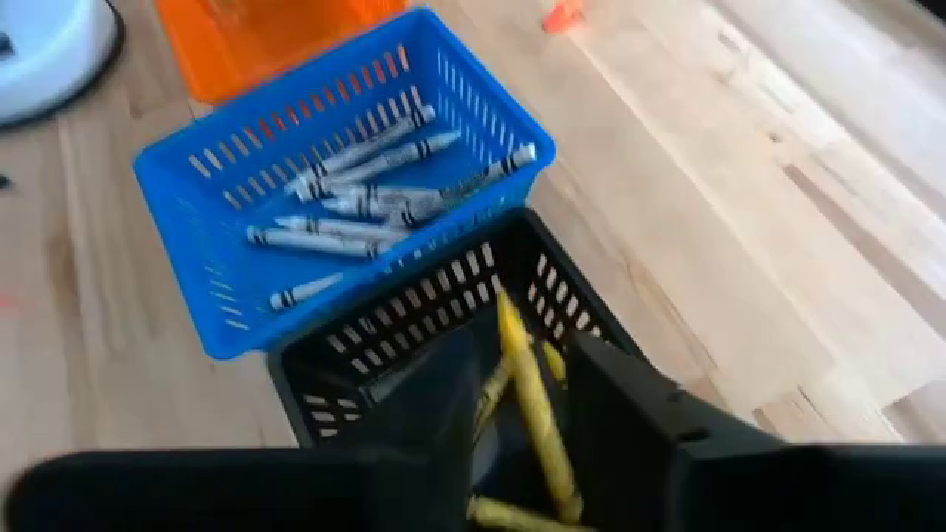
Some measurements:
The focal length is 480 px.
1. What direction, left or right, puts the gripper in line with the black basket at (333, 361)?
left
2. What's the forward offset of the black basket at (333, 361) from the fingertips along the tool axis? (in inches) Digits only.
2.7
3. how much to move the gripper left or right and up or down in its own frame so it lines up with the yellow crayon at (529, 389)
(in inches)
0.3 to the right / 2.2 down
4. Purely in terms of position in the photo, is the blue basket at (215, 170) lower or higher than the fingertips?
higher
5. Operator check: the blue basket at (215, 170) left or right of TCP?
left
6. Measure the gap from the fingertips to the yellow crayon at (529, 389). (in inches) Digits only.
3.3
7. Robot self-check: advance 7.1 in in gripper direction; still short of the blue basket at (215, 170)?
no
